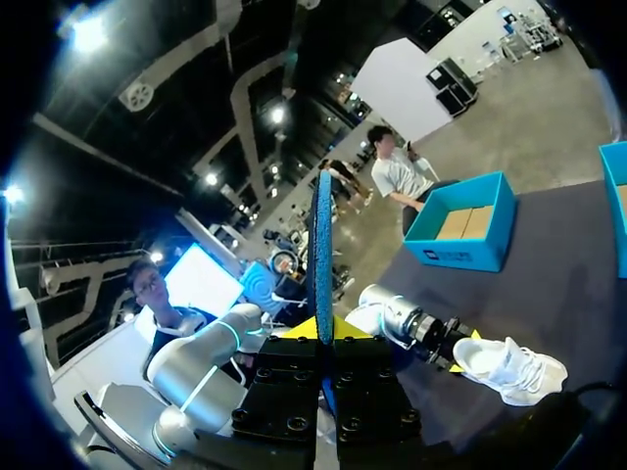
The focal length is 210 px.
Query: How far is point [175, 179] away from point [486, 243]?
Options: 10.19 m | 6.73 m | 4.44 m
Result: 6.73 m
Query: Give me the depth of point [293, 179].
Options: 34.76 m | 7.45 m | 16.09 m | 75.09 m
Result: 7.45 m
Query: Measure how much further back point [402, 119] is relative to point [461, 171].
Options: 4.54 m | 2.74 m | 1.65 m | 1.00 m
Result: 2.74 m
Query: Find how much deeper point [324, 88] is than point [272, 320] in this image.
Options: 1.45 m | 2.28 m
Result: 2.28 m
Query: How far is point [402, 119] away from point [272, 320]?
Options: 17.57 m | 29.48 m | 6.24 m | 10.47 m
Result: 6.24 m
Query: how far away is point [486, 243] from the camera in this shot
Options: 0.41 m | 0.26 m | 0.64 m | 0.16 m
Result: 0.41 m
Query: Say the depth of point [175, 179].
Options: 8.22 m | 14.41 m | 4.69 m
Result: 4.69 m
